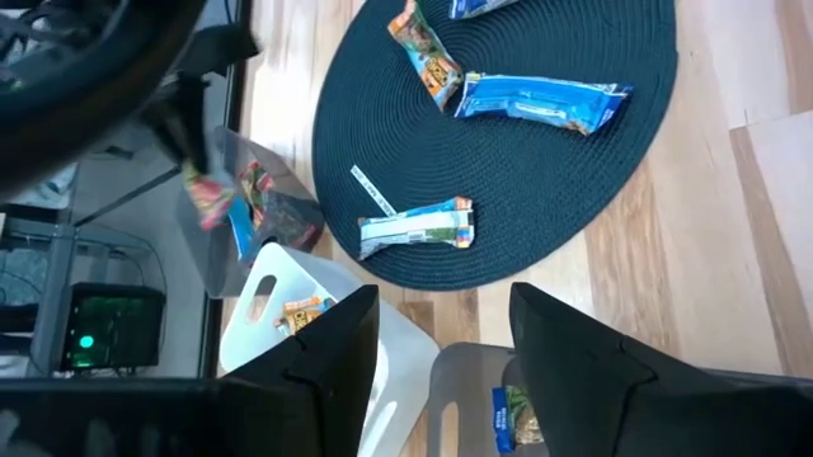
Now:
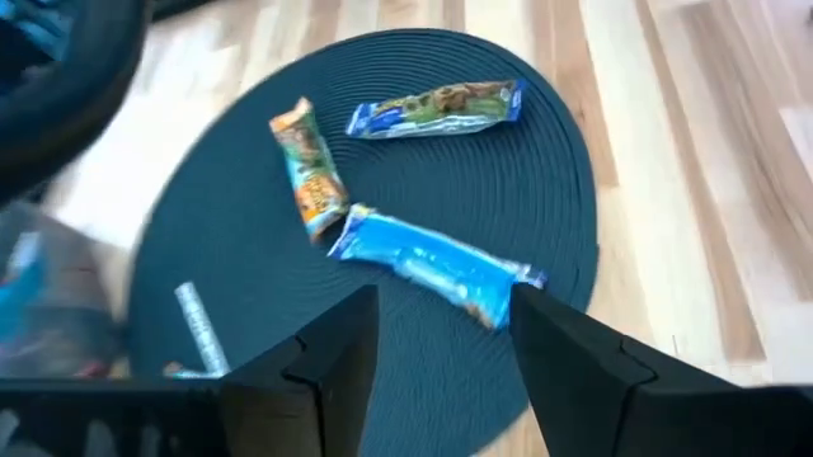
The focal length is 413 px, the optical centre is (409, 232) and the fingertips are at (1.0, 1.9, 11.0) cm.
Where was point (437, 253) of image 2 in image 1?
[539, 91]
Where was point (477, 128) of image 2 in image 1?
out of view
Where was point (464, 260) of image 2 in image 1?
[561, 91]
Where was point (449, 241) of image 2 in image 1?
[547, 81]
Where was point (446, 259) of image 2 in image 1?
[546, 94]
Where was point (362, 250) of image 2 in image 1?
[480, 105]
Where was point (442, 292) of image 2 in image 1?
[547, 120]
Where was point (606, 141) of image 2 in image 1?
out of view
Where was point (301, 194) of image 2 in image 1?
[425, 77]
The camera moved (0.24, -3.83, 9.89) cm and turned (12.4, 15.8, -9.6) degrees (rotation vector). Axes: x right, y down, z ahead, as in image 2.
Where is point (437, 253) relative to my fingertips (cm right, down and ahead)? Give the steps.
In image 1: (539, 91)
Lens distortion: small
Without the rotation = (539, 91) rotated by (-12.4, -15.8, 9.6) degrees = (431, 202)
Disparity in y = 202 - 253 = -51 px
Pixels from centre = 202 - 232 = -30 px
Depth = (focal length × move down - pixels from centre × move ahead) / disparity = (413 × (-3.83) - (-30) × 9.89) / (-51) = (-1581.79 - (-296.7)) / (-51) = -1285.09 / (-51) = 25.2 cm
Right of the camera = (x - centre x) × depth / focal length = (437 - 409) × 25.2 / 413 = 1.7 cm
Down from the camera = (y - centre y) × depth / focal length = (253 - 232) × 25.2 / 413 = 1.3 cm
Offset = (right, down, depth) - fingertips = (1.7, 1.3, 25.2) - (1.0, 1.9, 11.0) = (0.7, -0.6, 14.2) cm
Is that point where the fingertips would close? no
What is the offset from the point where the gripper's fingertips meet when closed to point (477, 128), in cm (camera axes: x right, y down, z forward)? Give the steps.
In image 1: out of view, so can't triangulate
Depth by eye ≈ 27.9 cm
Right of the camera = (x - centre x) × depth / focal length = (477 - 409) × 27.9 / 413 = 4.6 cm
Down from the camera = (y - centre y) × depth / focal length = (128 - 232) × 27.9 / 413 = -7.0 cm
Offset = (right, down, depth) - fingertips = (4.6, -7.0, 27.9) - (1.0, 1.9, 11.0) = (3.6, -8.9, 16.9) cm
Is that point where the fingertips would close? no
